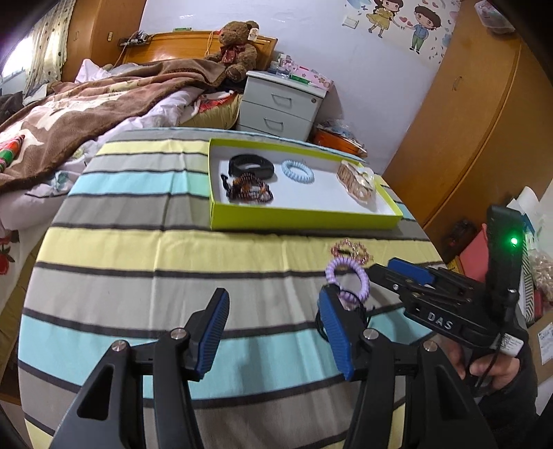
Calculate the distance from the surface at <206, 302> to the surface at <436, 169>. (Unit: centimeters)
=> My estimate is 102.0cm.
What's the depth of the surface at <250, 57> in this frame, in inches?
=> I'd estimate 32.9in.
